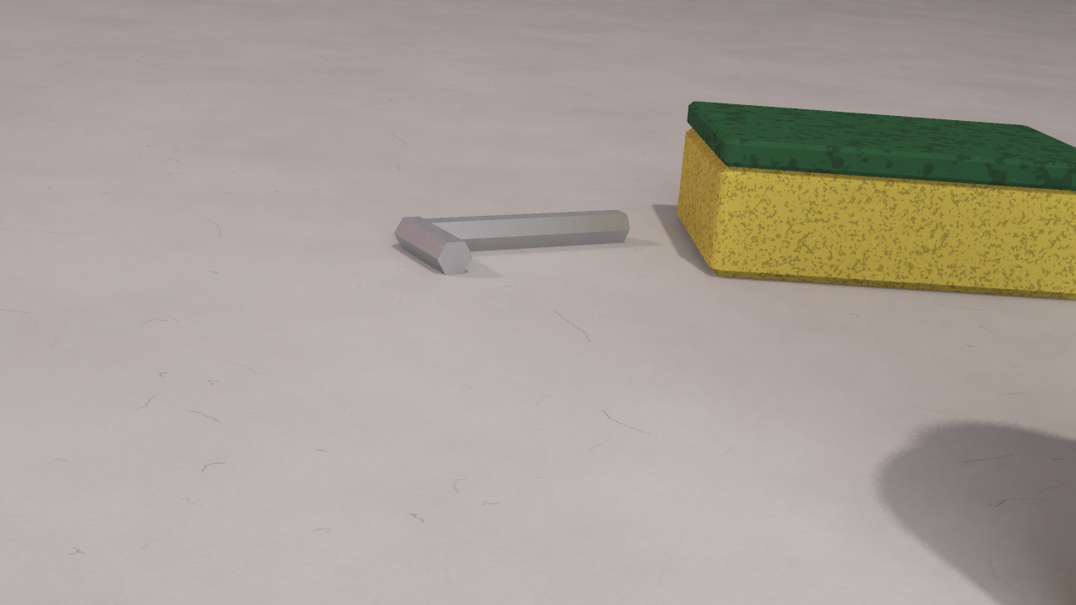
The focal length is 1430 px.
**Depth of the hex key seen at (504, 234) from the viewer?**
12.7 in.

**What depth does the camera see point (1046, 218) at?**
12.4 in.

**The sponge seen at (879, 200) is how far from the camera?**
12.3 in.

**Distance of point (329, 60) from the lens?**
24.5 in.

